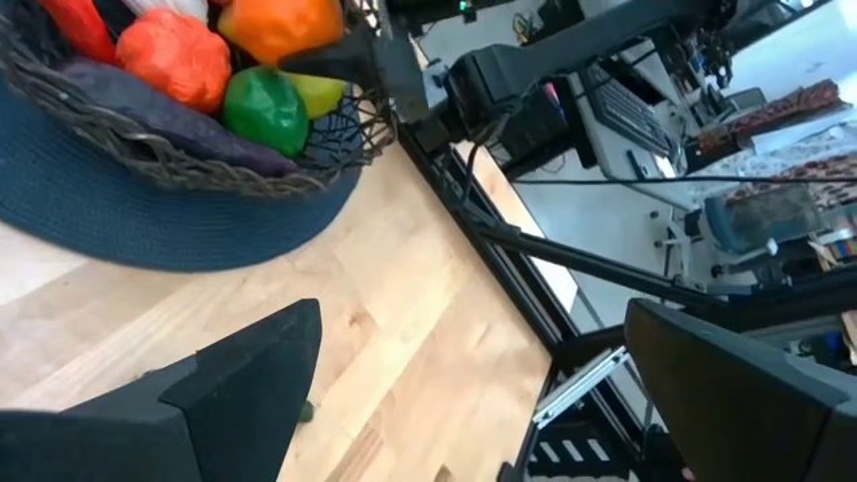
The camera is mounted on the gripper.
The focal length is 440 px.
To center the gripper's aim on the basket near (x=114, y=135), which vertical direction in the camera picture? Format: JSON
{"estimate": "up"}
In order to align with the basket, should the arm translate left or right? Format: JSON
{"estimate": "left"}
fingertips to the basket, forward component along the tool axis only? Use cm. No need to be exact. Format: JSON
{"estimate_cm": 14}
